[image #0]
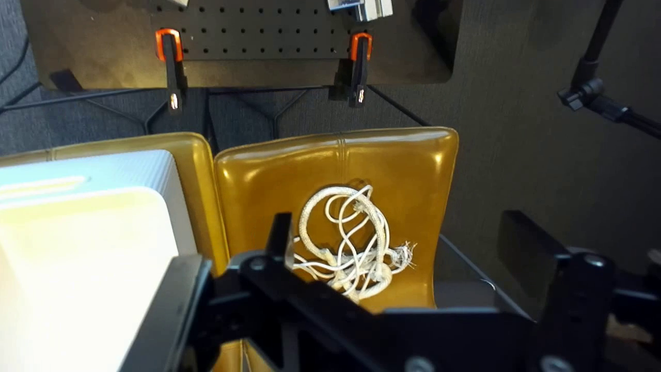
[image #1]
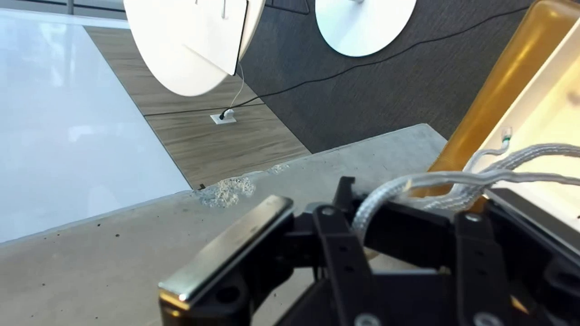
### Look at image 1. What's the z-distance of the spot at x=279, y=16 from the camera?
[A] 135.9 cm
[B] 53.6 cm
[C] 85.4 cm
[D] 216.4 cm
D

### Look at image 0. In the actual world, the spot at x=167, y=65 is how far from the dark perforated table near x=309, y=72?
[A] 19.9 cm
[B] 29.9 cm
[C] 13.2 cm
A

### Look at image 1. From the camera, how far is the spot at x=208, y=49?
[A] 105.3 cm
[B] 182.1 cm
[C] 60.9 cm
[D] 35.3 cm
A

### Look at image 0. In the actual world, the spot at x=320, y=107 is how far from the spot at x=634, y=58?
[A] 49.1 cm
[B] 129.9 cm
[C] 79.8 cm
B

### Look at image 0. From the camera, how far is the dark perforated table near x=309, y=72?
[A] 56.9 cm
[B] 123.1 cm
A

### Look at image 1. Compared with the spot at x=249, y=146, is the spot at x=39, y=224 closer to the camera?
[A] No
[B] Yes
B

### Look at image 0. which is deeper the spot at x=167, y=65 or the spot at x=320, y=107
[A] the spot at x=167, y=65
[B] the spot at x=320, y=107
B

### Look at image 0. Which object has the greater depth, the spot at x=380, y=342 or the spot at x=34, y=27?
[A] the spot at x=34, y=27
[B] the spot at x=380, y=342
A

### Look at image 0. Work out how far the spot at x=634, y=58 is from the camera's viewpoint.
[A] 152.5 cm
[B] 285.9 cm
A

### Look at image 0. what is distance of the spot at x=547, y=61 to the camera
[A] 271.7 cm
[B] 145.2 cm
B

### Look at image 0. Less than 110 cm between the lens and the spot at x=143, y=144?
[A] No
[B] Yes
B

